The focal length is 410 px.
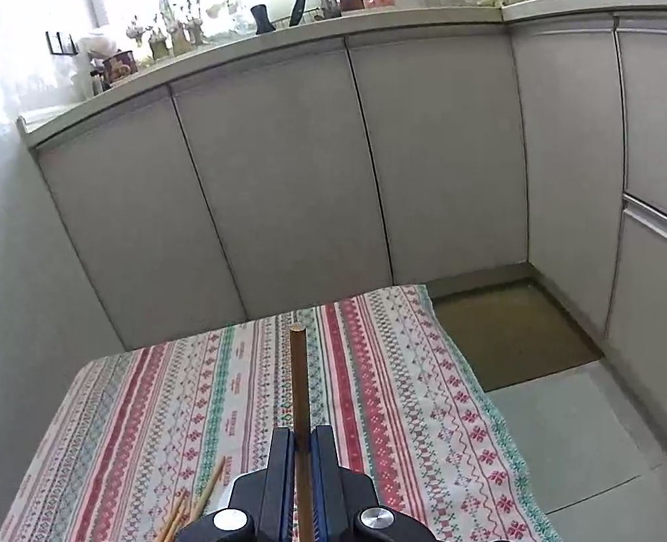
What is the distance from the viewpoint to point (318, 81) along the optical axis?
0.86m

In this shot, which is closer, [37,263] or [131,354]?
[131,354]

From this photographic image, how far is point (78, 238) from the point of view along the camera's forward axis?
958 mm

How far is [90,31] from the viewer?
117.0cm

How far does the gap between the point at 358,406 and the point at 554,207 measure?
0.76 m

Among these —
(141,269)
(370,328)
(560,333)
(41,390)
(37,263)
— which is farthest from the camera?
(141,269)

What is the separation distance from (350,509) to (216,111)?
93.4 cm

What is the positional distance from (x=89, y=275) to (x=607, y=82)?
1.30m

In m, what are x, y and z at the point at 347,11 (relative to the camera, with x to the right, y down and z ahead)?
(0.066, -0.941, 1.263)

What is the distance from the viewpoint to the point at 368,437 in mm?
398

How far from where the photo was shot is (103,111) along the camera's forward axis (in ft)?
2.71

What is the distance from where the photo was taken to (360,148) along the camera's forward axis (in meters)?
0.94

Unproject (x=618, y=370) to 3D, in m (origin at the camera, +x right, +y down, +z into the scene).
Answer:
(0.645, 0.191, 0.740)

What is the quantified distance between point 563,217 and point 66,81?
4.841 ft

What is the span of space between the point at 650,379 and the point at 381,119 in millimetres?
800

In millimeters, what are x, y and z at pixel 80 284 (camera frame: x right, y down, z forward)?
(-681, 15, 966)

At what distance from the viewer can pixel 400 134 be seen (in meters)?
0.93

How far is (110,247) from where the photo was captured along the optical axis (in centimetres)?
98.1

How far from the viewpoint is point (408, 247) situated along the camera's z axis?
3.487 ft

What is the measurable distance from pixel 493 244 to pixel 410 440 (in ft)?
2.70

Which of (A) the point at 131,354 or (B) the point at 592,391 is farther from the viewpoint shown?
(B) the point at 592,391

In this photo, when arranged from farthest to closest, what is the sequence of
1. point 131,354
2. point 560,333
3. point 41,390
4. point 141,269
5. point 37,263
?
point 141,269 → point 560,333 → point 37,263 → point 41,390 → point 131,354

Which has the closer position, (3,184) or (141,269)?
(3,184)
